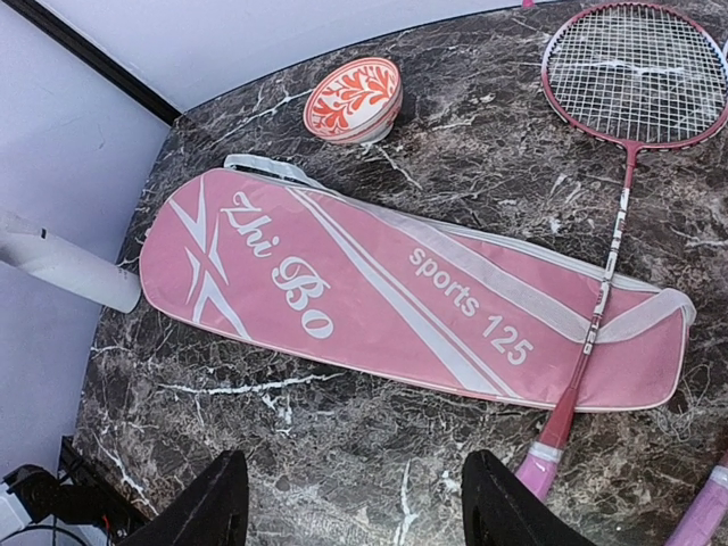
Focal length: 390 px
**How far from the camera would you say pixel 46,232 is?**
16.7 inches.

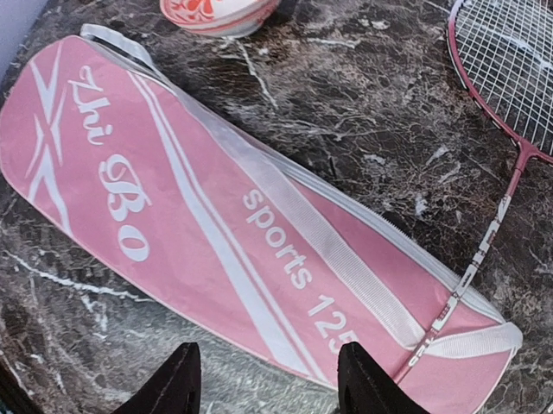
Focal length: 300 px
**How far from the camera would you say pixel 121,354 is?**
8.9 inches.

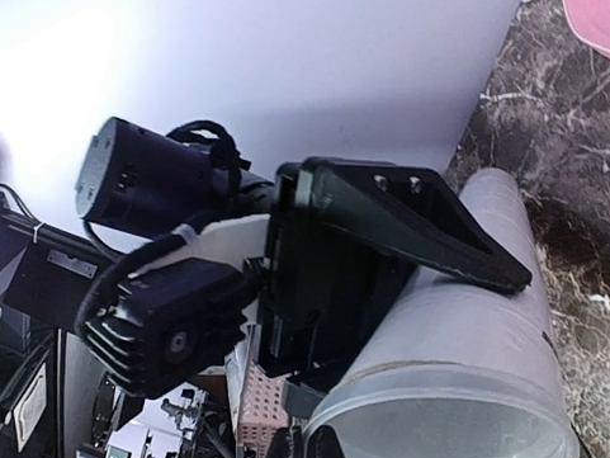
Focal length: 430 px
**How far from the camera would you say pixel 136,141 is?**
7.8 inches.

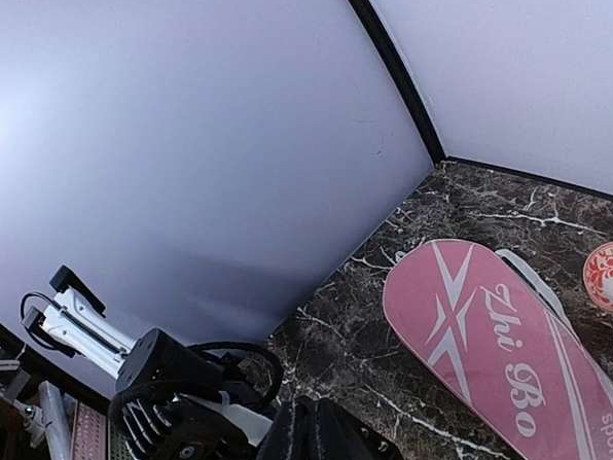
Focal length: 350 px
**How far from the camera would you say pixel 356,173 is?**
31.3 inches.

